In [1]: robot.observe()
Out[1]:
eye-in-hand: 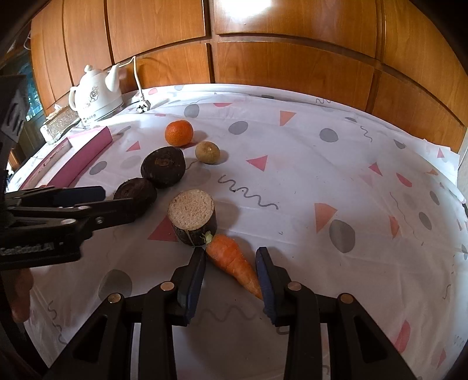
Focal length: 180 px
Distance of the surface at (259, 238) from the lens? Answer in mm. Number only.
136

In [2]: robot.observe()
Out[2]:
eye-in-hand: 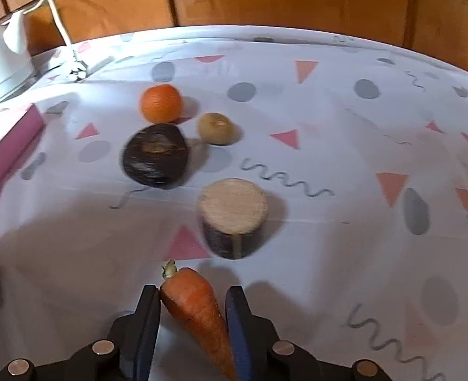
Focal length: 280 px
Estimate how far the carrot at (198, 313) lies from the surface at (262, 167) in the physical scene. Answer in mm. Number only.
125

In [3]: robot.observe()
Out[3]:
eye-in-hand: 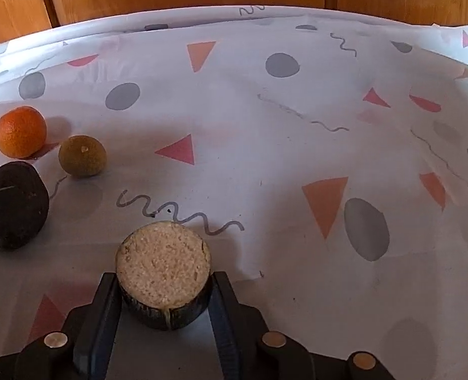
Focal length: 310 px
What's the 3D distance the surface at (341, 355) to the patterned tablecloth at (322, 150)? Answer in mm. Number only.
124

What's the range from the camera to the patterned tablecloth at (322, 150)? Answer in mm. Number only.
191

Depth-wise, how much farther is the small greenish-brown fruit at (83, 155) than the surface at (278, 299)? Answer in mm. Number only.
39

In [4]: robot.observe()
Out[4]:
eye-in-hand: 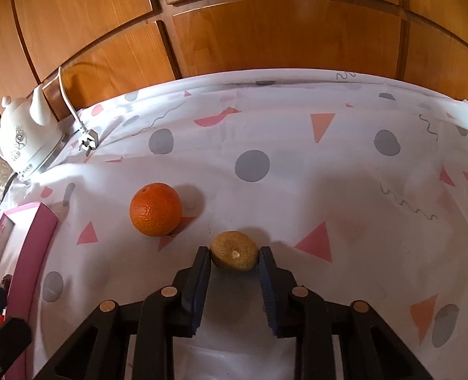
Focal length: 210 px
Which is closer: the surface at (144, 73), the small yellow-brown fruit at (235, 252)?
small yellow-brown fruit at (235, 252)

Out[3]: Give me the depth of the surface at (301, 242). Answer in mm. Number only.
141

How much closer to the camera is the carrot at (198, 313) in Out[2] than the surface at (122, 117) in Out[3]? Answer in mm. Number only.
111

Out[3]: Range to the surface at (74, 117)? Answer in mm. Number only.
217

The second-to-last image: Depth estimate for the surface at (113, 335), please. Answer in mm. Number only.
89

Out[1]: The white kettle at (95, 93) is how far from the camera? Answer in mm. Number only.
317

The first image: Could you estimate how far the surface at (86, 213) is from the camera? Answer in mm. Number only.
81

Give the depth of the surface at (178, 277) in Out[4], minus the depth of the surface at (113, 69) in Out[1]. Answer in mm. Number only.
-222

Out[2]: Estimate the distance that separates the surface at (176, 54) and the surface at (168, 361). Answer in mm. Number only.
378

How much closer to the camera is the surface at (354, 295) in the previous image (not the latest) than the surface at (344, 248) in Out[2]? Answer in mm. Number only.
30

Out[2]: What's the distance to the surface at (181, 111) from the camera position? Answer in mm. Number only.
246

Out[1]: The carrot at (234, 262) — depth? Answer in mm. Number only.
112

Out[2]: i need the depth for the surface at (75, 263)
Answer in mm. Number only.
145

